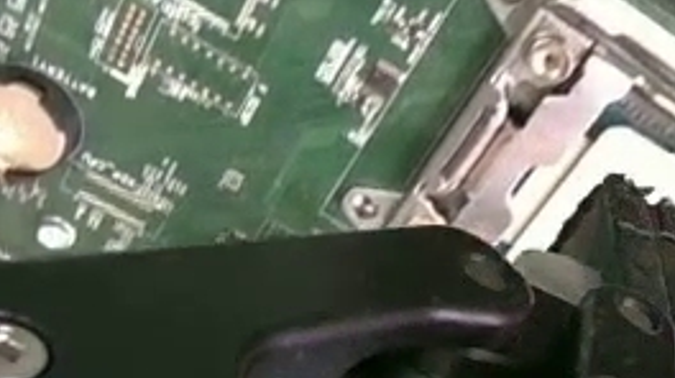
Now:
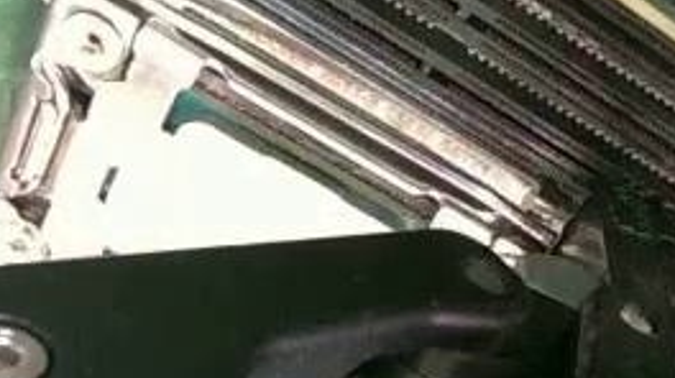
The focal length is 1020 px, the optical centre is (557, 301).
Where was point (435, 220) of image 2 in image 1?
out of view
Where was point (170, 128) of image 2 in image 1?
[591, 135]
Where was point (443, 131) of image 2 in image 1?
out of view
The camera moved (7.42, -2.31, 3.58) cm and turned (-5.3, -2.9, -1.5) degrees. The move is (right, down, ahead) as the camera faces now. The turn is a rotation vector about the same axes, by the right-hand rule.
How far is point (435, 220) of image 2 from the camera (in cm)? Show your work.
Same point in image 1: out of view, so can't triangulate
Depth by eye ≈ 16.0 cm
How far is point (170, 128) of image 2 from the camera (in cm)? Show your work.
Same point in image 1: (591, 135)
Lens distortion: small
With the camera's turn undone = (591, 135) rotated by (5.3, 2.9, 1.5) degrees = (650, 37)
Parallax in x = 650 - 170 = 480 px
Pixels from centre = 650 - 557 = 93 px
Depth = (focal length * move right - pixels from centre * move ahead) / parallax = (1020 * 7.42 - 93 * 3.58) / 480 = (7568.4 - 332.94) / 480 = 7235.46 / 480 = 15.1 cm
